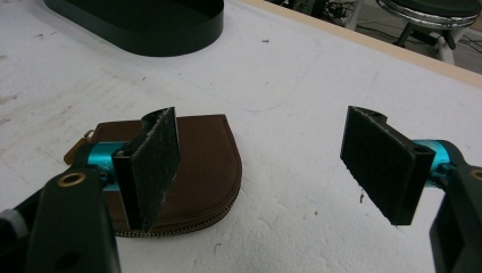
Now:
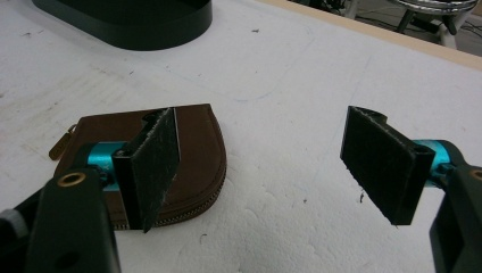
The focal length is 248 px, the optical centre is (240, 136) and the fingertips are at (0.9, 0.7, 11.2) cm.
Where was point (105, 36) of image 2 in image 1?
[117, 41]
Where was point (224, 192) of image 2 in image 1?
[238, 203]
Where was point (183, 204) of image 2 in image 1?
[201, 214]
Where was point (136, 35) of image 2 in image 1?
[150, 42]
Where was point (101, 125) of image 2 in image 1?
[119, 132]
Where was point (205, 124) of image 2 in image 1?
[220, 135]
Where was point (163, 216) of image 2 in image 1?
[179, 226]
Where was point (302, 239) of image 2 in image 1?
[314, 251]
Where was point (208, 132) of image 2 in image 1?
[224, 143]
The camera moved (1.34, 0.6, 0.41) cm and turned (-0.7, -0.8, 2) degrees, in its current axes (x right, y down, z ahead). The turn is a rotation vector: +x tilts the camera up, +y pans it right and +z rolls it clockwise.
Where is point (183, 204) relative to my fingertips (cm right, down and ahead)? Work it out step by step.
Match in image 1: (201, 214)
Lens distortion: small
Without the rotation = (201, 214) rotated by (0.7, 0.8, -2) degrees = (207, 212)
Parallax in x = 207 - 183 = 24 px
Pixels from centre = 207 - 240 = -33 px
Depth = (focal length · move right - pixels from centre · move ahead) / parallax = (248 · 1.34 - (-33) · 0.41) / 24 = (332.32 - (-13.53)) / 24 = 345.85 / 24 = 14.4 cm
Right of the camera = (x - centre x) · depth / focal length = (183 - 240) · 14.4 / 248 = -3.3 cm
Down from the camera = (y - centre y) · depth / focal length = (204 - 136) · 14.4 / 248 = 3.9 cm
Offset = (right, down, depth) - fingertips = (-3.3, 3.9, 14.4) - (0.9, 0.7, 11.2) = (-4.2, 3.2, 3.2) cm
Would the fingertips close on that exact spot? no
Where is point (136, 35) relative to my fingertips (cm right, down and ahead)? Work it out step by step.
Match in image 1: (150, 42)
Lens distortion: small
Without the rotation = (150, 42) rotated by (0.7, 0.8, -2) degrees = (150, 42)
Parallax in x = 150 - 136 = 14 px
Pixels from centre = 150 - 240 = -90 px
Depth = (focal length · move right - pixels from centre · move ahead) / parallax = (248 · 1.34 - (-90) · 0.41) / 14 = (332.32 - (-36.9)) / 14 = 369.22 / 14 = 26.4 cm
Right of the camera = (x - centre x) · depth / focal length = (136 - 240) · 26.4 / 248 = -11.1 cm
Down from the camera = (y - centre y) · depth / focal length = (35 - 136) · 26.4 / 248 = -10.8 cm
Offset = (right, down, depth) - fingertips = (-11.1, -10.8, 26.4) - (0.9, 0.7, 11.2) = (-12.0, -11.5, 15.2) cm
Would the fingertips close on that exact spot? no
